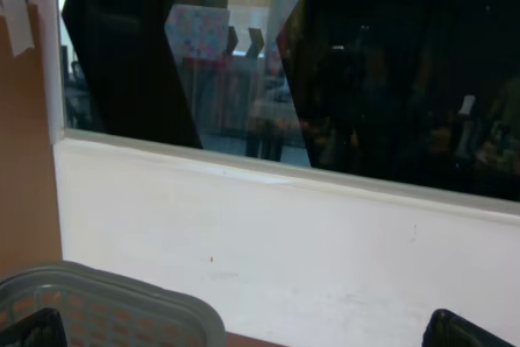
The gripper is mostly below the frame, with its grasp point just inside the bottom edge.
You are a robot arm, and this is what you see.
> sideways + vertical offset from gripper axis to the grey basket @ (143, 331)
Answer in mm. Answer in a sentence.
You'd move 125 mm to the left and 297 mm down.
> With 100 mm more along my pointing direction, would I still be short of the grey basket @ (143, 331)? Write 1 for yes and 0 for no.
1
